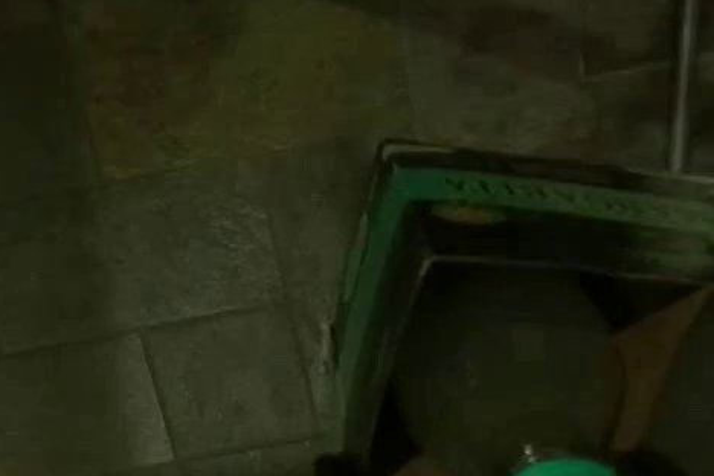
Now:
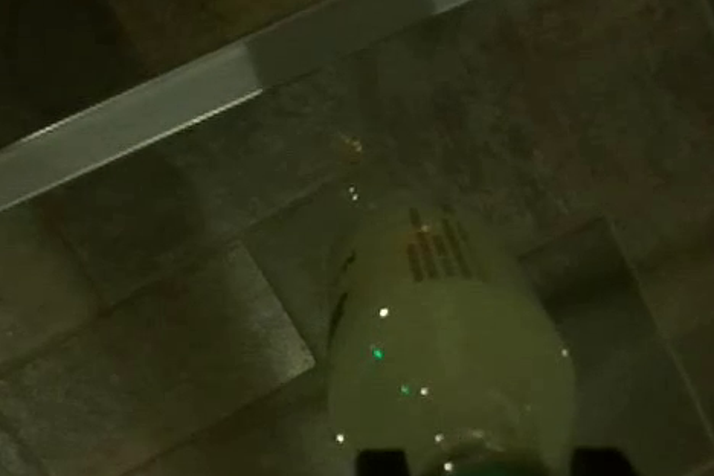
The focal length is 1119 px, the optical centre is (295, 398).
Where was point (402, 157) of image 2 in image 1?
[301, 309]
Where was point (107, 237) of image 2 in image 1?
[16, 294]
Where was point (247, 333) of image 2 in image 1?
[119, 413]
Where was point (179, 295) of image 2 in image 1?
[67, 363]
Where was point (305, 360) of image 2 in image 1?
[164, 452]
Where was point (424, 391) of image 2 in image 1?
moved
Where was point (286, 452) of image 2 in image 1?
out of view
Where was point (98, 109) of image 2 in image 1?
out of view
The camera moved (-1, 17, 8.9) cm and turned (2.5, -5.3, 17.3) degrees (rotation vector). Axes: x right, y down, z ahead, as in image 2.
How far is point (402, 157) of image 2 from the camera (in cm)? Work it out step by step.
Same point in image 1: (301, 309)
Lens distortion: small
Corrected for the turn = (301, 309) rotated by (-2.5, 5.3, -17.3) degrees = (384, 344)
Parallax in y = 344 - 157 = 187 px
Pixels from centre = 344 - 398 = -54 px
Depth = (focal length × move down - pixels from centre × move ahead) / parallax = (1119 × 17 - (-54) × 8.9) / 187 = (19023 - (-480.6)) / 187 = 19503.6 / 187 = 104.3 cm
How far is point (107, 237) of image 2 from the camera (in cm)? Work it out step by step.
Same point in image 1: (16, 294)
Lens distortion: small
Corrected for the turn = (16, 294) rotated by (-2.5, 5.3, -17.3) degrees = (112, 414)
Parallax in y = 414 - 237 = 177 px
Pixels from centre = 414 - 398 = 16 px
Depth = (focal length × move down - pixels from centre × move ahead) / parallax = (1119 × 17 - 16 × 8.9) / 177 = (19023 - 142.4) / 177 = 18880.6 / 177 = 106.7 cm
